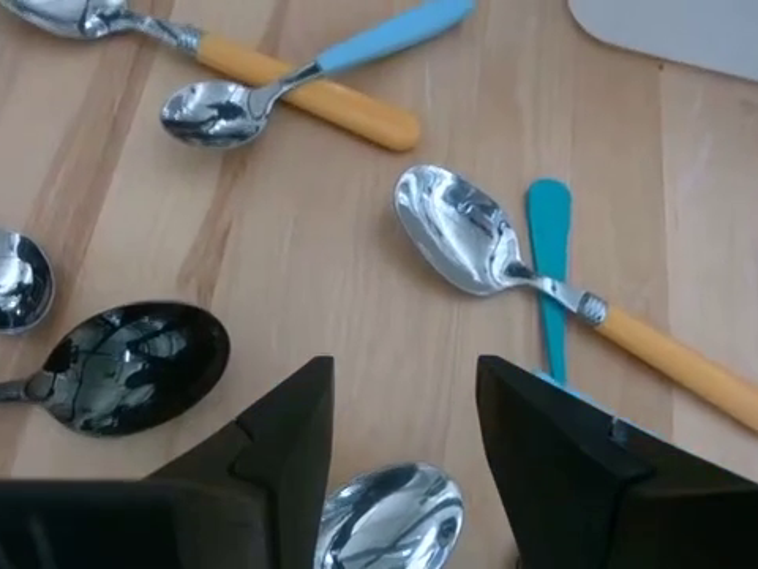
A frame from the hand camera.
Facing the lens head-on, would the orange handle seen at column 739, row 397 be off to your right or left?
A: right
B: left
Answer:
B
If the gripper swept sideways toward the orange handle, which of its sides, right or left, would the gripper reach last, as seen from the camera?
A: right
B: left
Answer:
A
